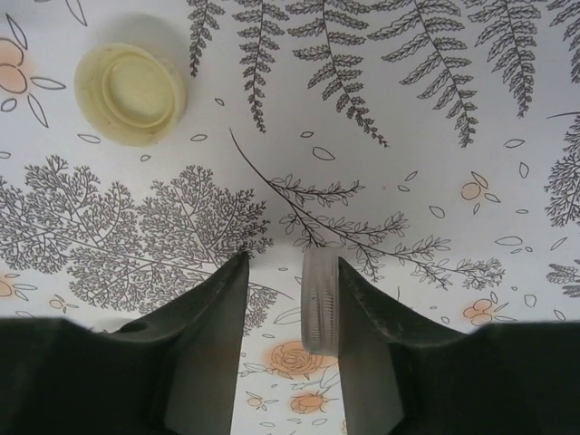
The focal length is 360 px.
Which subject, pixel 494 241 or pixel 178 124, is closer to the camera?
pixel 178 124

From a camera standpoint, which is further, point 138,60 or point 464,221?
point 464,221

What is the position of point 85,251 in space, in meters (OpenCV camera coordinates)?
(-0.086, 0.015, 0.148)

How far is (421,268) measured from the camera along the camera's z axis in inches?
6.05

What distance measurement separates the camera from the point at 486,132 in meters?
0.124

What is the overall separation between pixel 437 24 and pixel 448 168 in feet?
0.159

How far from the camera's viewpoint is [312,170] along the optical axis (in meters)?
0.130

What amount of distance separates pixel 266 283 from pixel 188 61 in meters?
0.093

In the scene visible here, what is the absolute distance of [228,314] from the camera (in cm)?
10.4

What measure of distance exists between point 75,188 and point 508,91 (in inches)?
6.17

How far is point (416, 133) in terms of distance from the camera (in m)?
0.124

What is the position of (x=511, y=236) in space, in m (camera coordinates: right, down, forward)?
(0.090, 0.008, 0.146)

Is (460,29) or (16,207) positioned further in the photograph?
(16,207)

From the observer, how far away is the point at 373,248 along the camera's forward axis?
0.486ft

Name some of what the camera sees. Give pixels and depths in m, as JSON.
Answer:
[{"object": "white cap", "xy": [319, 304], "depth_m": 0.128}, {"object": "yellow cap", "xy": [131, 93], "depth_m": 0.115}]

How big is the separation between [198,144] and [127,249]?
5.7cm

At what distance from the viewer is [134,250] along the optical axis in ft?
0.484

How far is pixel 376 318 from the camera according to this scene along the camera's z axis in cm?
8.2
